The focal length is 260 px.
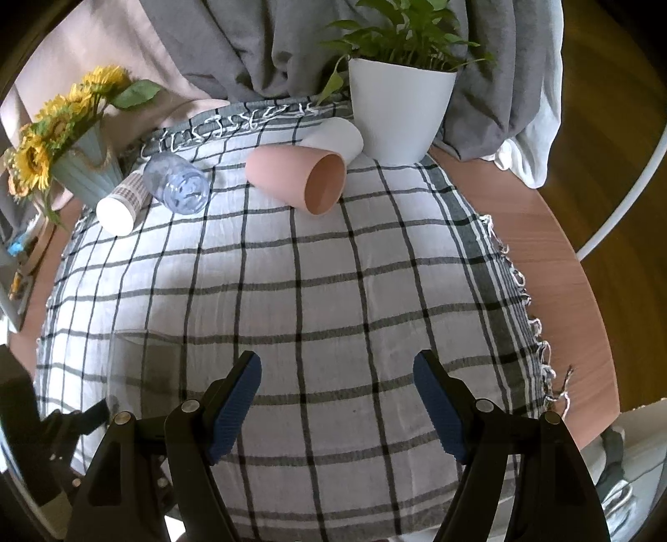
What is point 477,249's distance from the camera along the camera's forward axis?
0.25 metres

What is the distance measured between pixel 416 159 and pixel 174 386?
0.41 m

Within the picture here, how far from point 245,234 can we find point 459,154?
343 millimetres

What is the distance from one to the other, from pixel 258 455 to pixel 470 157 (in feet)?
1.57

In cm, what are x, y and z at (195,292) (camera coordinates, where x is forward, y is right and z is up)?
(23.7, -14.6, -0.6)

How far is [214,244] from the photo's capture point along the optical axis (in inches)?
10.43

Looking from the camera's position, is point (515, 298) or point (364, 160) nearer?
point (515, 298)

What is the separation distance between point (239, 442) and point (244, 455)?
0.01 m

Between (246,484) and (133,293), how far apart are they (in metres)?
0.24

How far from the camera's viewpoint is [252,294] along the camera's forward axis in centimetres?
23.4

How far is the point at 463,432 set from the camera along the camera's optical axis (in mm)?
63

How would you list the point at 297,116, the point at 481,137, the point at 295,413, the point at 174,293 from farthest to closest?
the point at 297,116, the point at 481,137, the point at 174,293, the point at 295,413

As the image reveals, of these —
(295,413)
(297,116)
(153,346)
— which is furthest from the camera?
(297,116)

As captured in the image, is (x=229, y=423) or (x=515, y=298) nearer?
(x=229, y=423)

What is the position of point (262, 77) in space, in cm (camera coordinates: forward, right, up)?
(33.5, -13.5, 37.7)

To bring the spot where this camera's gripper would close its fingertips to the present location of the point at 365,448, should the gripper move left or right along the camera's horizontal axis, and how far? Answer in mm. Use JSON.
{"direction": "right", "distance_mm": 21}

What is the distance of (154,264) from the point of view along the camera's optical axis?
253 millimetres

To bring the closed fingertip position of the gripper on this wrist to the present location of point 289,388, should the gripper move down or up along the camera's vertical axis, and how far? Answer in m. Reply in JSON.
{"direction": "down", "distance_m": 0.046}

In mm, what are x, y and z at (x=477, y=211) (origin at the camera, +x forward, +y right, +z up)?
(294, 186, 99)

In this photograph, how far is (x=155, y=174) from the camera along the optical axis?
0.26m

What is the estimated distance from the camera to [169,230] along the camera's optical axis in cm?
28.0

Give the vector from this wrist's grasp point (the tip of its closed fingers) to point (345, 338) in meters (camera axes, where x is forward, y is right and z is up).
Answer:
(0.084, 0.006, -0.008)

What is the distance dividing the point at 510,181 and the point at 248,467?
0.51 m

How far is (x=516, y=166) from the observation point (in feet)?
1.07

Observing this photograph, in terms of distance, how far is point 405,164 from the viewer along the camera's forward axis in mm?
326

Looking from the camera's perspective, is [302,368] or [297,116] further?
[297,116]

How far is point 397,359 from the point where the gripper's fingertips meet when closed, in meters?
0.09
